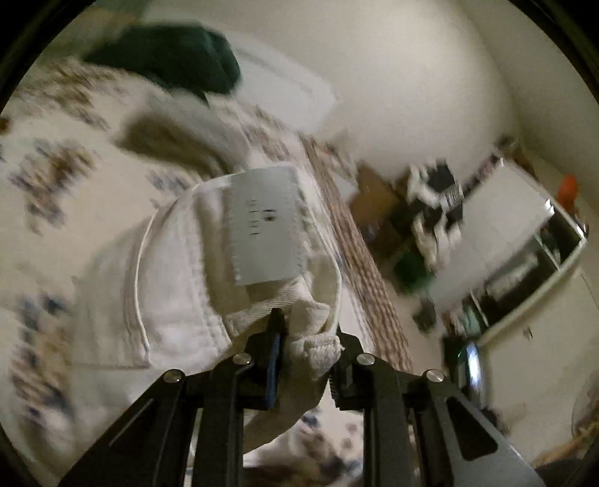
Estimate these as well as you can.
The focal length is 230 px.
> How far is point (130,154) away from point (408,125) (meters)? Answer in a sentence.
A straight line from point (130,154) to point (408,125) would be 2.2 m long.
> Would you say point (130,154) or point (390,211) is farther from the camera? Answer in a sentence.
Depth comparison of point (130,154) and point (390,211): the farther is point (390,211).
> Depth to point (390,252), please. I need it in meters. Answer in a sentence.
Point (390,252) appears at a camera distance of 2.1 m.
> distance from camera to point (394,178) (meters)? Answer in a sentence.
From the viewpoint of this photo, point (394,178) is 2.2 m away.
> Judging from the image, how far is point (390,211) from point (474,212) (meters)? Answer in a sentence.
The Euclidean distance from point (390,211) to point (474,212) measures 1.3 m.
